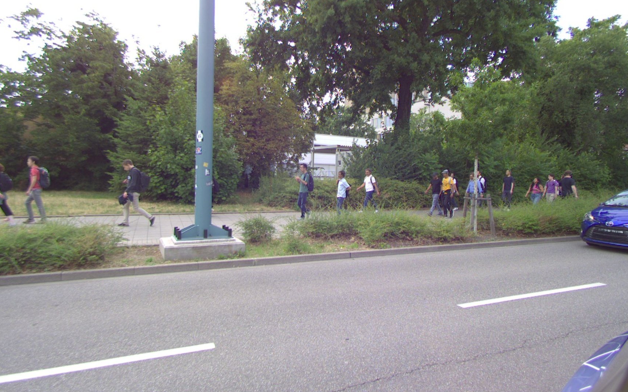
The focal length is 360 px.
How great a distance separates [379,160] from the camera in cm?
1866

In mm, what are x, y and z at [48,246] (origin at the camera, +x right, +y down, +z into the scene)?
(-4258, 786, 5743)

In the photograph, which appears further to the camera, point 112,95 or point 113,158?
point 112,95

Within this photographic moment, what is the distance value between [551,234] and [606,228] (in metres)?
1.67

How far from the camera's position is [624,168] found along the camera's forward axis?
2524 cm

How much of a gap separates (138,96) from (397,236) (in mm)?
13810

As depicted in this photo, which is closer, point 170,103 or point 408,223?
point 408,223

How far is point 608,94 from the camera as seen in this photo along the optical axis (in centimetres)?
2215

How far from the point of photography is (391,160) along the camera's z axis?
17.3m

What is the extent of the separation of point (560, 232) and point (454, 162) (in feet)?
25.1

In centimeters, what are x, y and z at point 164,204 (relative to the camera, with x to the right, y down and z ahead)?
(-616, 32, 1480)

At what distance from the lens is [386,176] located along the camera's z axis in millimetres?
17453

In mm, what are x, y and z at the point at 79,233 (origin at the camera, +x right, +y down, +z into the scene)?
(-4270, 650, 6512)

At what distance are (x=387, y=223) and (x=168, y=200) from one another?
1048cm

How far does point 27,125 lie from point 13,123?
0.67 metres

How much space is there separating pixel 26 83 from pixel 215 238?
17.5 meters

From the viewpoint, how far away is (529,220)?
402 inches

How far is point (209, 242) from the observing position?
22.5ft

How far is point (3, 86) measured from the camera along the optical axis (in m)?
17.8

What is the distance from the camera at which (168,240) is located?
686 centimetres

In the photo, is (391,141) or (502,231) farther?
(391,141)

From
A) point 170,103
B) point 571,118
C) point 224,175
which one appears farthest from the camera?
point 571,118

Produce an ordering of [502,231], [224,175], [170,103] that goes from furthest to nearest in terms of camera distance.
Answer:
1. [224,175]
2. [170,103]
3. [502,231]
